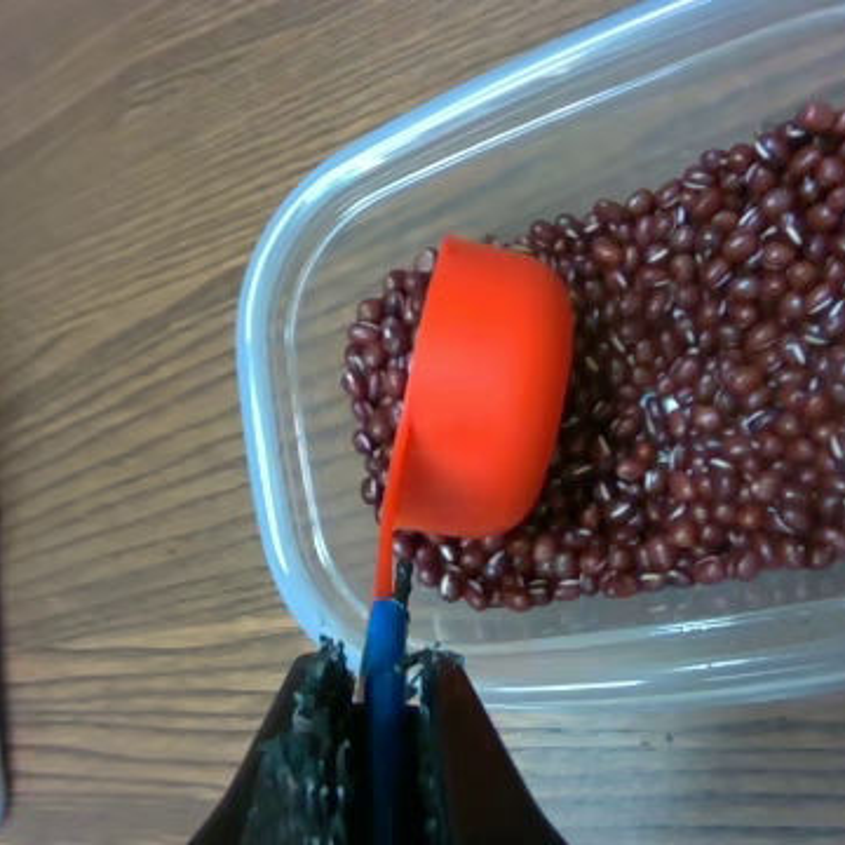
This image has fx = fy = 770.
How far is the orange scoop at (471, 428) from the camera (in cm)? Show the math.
Actual size ~ 3.0 cm
Edge pixels: (402, 414), (552, 446)
Size in the image = sqrt((552 - 402)**2 + (446 - 414)**2) = 153 px
Depth = focal length * actual size / size in the image = 770 * 3.0 / 153 = 15.1 cm
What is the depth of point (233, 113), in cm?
27.8
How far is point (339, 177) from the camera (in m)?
0.161
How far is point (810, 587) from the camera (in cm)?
17.7
